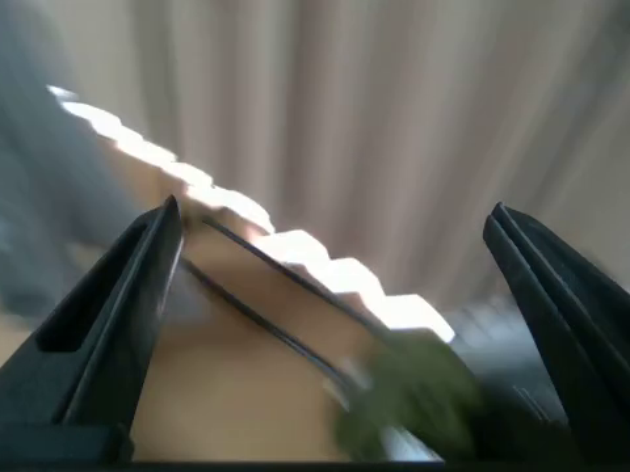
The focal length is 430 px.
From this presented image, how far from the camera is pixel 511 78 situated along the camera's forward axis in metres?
0.630

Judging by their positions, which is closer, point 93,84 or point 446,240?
point 446,240

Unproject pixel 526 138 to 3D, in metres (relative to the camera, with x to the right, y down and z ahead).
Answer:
(0.331, -0.153, 0.670)

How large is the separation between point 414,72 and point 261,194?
1.720 ft

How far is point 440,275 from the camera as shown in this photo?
0.945 meters

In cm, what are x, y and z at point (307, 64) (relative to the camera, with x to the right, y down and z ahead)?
(-1.4, -31.6, 78.2)

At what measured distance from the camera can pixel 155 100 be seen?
107.4 centimetres

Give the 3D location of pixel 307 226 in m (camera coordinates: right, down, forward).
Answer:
(-0.020, -0.025, 1.083)

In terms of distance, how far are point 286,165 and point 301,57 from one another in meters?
0.262

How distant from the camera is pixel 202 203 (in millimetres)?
1186

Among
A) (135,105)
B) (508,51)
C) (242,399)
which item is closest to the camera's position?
(508,51)

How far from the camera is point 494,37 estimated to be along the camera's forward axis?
2.009 ft

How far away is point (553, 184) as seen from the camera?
69.8 centimetres

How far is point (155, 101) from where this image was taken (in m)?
1.078

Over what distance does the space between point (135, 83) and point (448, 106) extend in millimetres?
769

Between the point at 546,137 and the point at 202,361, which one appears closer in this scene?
the point at 546,137

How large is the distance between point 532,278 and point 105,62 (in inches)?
47.56

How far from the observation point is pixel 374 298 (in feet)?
3.371

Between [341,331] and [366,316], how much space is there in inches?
2.85

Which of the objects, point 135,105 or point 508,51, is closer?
point 508,51

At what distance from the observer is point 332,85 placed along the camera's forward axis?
0.798 metres

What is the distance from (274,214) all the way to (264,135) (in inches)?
8.67

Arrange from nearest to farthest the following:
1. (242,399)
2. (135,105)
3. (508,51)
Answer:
(508,51) → (242,399) → (135,105)
